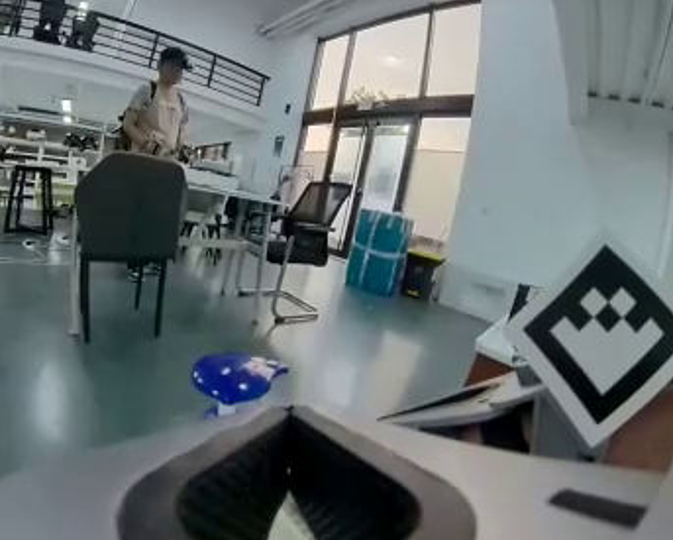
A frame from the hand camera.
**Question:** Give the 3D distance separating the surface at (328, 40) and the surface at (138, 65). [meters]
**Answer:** 3.438 meters

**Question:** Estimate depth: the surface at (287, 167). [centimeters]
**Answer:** 495.7 centimeters

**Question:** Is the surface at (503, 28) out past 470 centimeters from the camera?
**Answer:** no

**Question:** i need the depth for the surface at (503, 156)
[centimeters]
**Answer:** 296.9 centimeters

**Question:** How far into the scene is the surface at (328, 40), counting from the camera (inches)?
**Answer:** 186.4 inches

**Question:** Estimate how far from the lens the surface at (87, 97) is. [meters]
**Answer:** 3.422 meters

